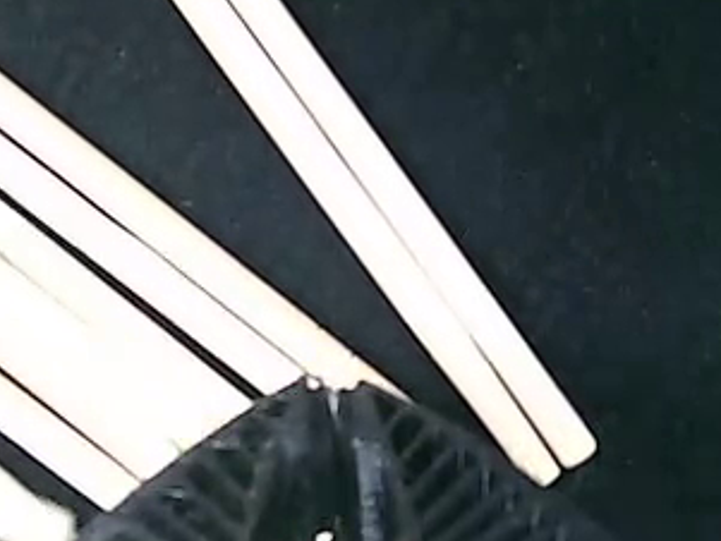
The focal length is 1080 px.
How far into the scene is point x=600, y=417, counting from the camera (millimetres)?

About 150 millimetres from the camera.

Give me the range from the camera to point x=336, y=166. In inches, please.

I'd say 5.9 inches.

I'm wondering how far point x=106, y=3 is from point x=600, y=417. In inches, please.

I'd say 3.5 inches.

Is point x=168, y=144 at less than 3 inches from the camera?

No.

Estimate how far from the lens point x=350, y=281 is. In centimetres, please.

Depth: 15.0 centimetres.

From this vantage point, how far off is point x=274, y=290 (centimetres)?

It's 15.0 centimetres away.

